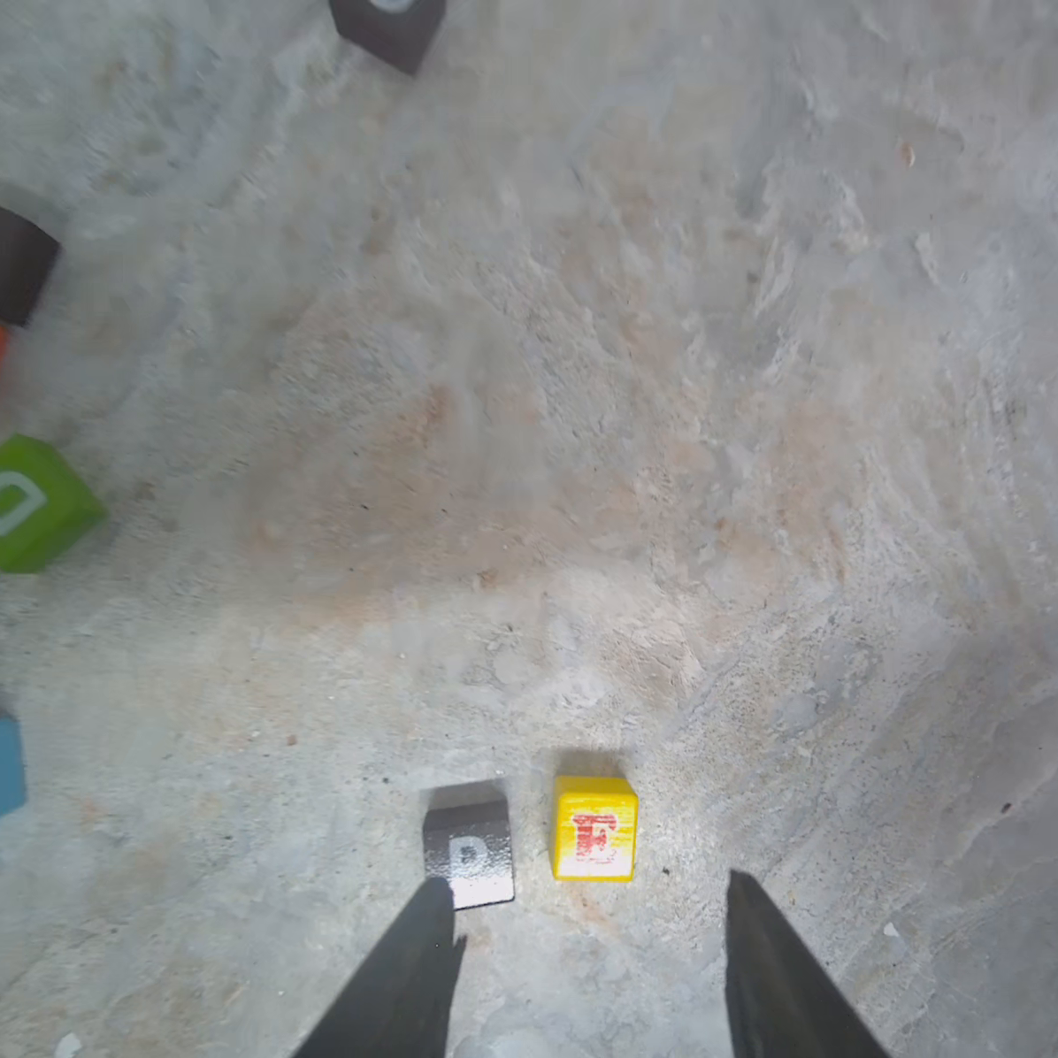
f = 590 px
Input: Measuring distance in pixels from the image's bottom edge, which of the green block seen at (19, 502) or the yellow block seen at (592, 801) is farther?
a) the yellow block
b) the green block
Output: b) the green block
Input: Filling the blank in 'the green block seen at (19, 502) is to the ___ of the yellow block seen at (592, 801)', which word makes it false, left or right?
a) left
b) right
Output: b) right
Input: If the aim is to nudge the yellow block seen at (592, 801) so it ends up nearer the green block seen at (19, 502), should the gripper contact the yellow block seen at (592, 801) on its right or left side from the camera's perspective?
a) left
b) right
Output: b) right
